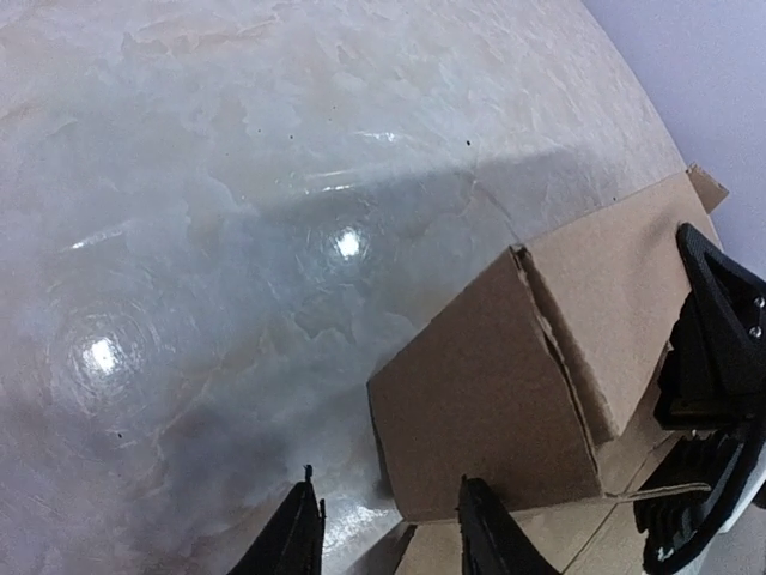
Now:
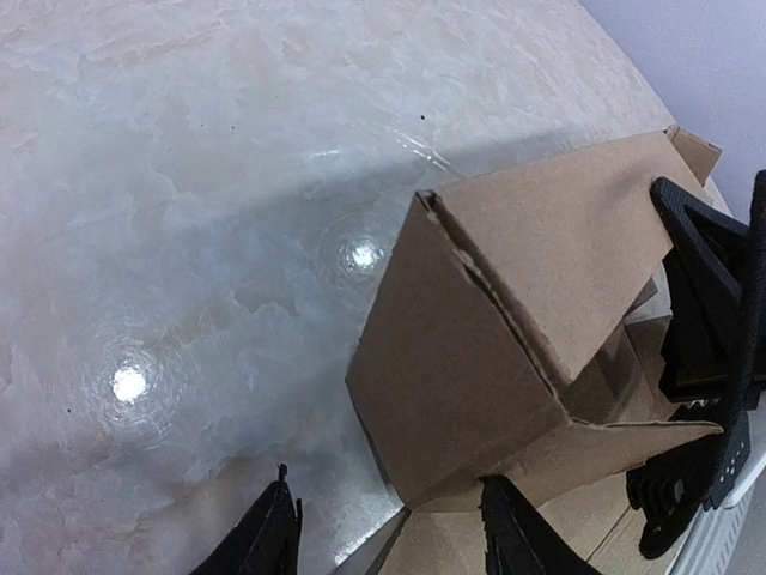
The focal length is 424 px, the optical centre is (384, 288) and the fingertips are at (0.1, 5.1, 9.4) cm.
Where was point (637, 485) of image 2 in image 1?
[645, 511]
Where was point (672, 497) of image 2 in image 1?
[678, 523]
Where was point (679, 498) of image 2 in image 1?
[685, 526]
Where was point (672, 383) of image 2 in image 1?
[666, 412]
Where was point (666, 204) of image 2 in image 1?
[690, 251]
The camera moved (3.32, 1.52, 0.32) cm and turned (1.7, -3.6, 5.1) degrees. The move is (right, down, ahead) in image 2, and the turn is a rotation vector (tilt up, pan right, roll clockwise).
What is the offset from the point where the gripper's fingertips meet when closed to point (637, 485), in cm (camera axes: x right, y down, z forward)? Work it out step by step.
In image 1: (645, 511)
Lens distortion: too large to triangulate
Depth by eye ≈ 11.8 cm
Right of the camera ≈ 8.8 cm
Down from the camera ≈ 6.9 cm
From the fingertips = (right, down, depth) - fingertips = (8.8, 6.9, 11.8) - (0.1, 5.1, 9.4) = (8.7, 1.8, 2.4) cm
If I closed now, would that point be between the fingertips? no
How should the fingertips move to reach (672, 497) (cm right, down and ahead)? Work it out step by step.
In image 1: (678, 523)
Lens distortion: too large to triangulate
Depth by eye ≈ 10.2 cm
Right of the camera ≈ 9.2 cm
Down from the camera ≈ 6.7 cm
From the fingertips = (right, down, depth) - fingertips = (9.2, 6.7, 10.2) - (0.1, 5.1, 9.4) = (9.1, 1.6, 0.8) cm
If I closed now, would that point be between the fingertips? no
